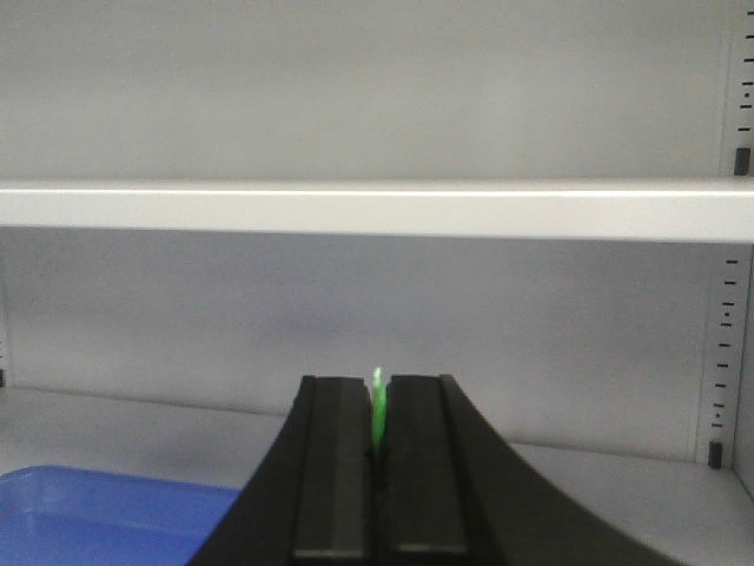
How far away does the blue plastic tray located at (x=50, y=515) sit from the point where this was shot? The blue plastic tray located at (x=50, y=515) appears at a camera distance of 48.2 cm.
